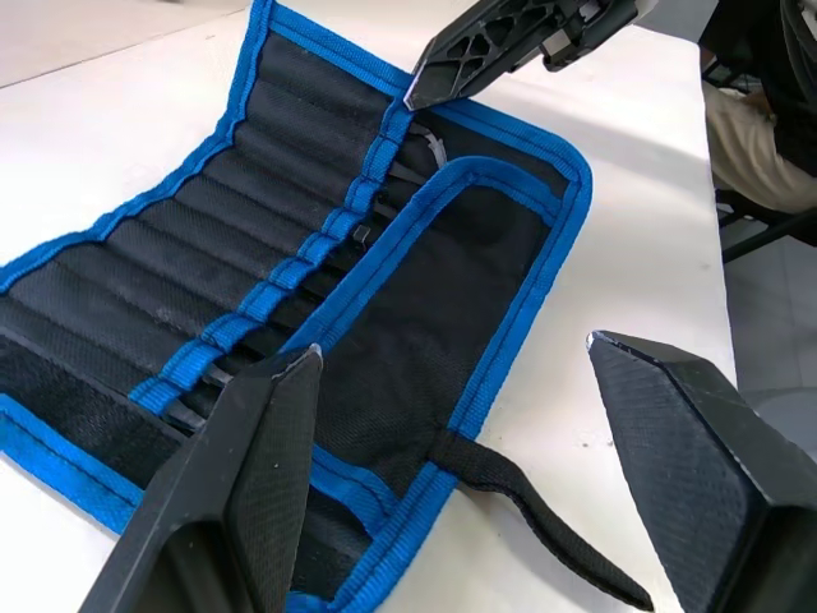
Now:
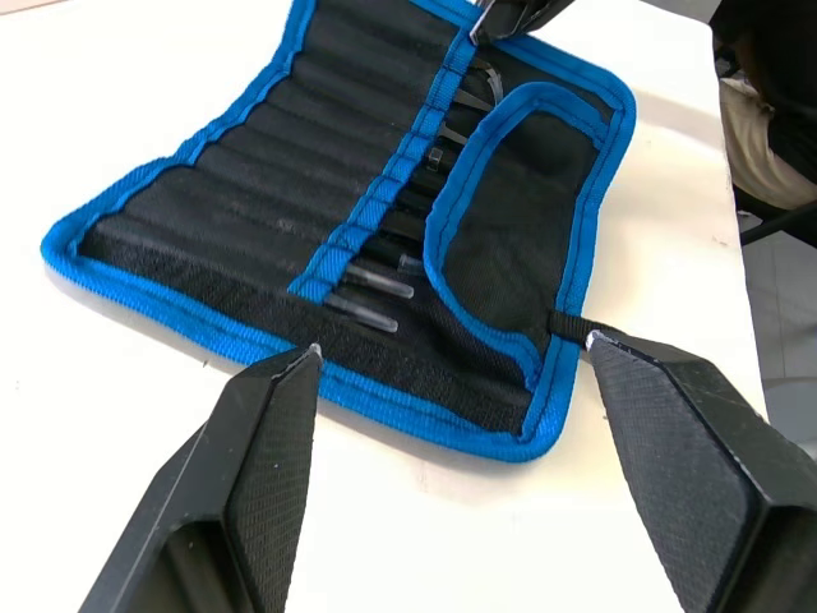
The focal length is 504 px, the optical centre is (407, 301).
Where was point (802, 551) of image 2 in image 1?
on the gripper
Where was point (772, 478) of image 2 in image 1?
on the gripper
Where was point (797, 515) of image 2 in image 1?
on the gripper
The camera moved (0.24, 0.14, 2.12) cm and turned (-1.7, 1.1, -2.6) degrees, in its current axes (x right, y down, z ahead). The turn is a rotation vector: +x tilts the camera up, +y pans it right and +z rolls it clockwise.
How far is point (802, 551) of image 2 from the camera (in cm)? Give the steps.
Match in image 1: it moves with the camera, so can't triangulate
Depth by eye ≈ 5.5 cm
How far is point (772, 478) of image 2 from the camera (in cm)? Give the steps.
Match in image 1: it moves with the camera, so can't triangulate
Depth by eye ≈ 5.8 cm
